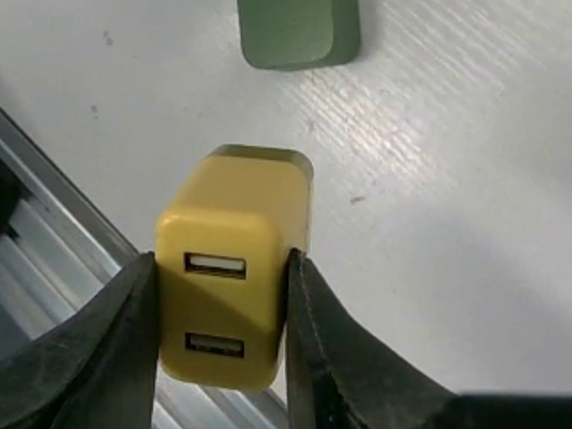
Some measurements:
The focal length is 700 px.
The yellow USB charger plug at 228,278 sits 13 centimeters from the camera.
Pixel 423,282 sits 32 centimeters from the camera.
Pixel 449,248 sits 31 centimeters from the camera.
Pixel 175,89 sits 36 centimeters from the camera.
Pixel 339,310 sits 11 centimeters from the camera.
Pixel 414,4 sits 30 centimeters from the camera.
